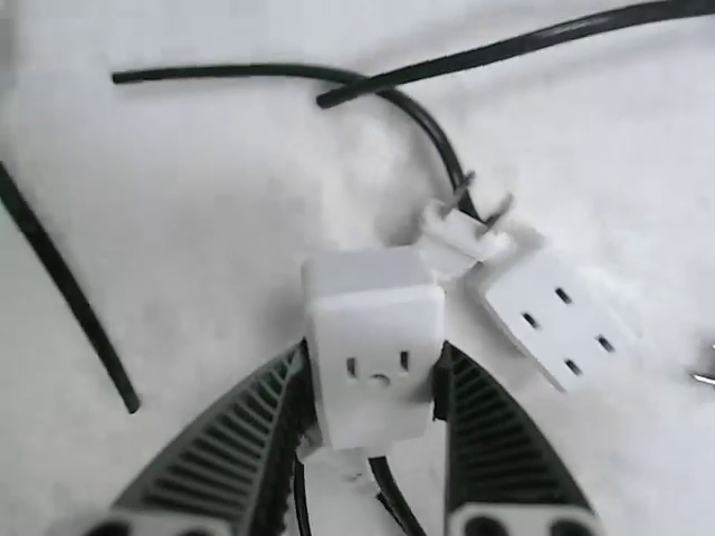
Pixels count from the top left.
Question: Straight-line distance, the white outlet socket at (374, 346) to the white outlet strip at (553, 318)? Report lengths in cm.
Answer: About 5.5 cm.

Question: Straight-line distance, the spot at pixel (543, 498) to the white two-prong plug at (458, 229)? Report lengths in cm.
Answer: About 7.0 cm.

Question: Straight-line distance, the spot at pixel (326, 168) to the spot at pixel (676, 165)? Report lengths in cm.
Answer: About 9.3 cm.

Question: Straight-line distance, the spot at pixel (129, 241) to the spot at pixel (223, 493)? Report lengths in cm.
Answer: About 9.1 cm.

Question: Straight-line distance, the spot at pixel (522, 29) to the spot at pixel (476, 318)? Report lengths in cm.
Answer: About 8.2 cm.

